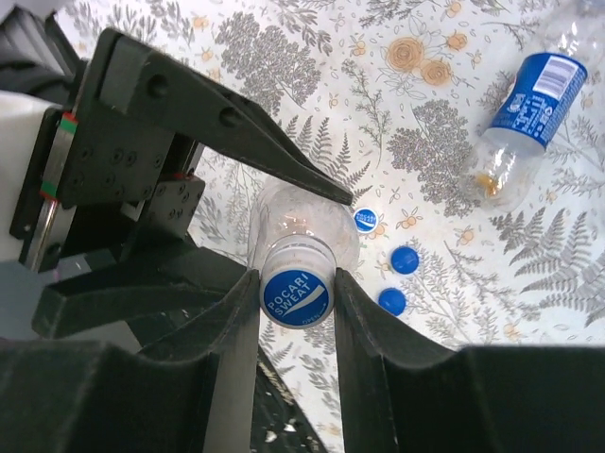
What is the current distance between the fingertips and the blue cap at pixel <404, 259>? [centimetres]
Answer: 27.7 cm
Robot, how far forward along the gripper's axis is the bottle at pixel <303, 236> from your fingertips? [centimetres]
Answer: 1.9 cm
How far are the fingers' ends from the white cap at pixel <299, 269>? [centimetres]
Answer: 1.5 cm
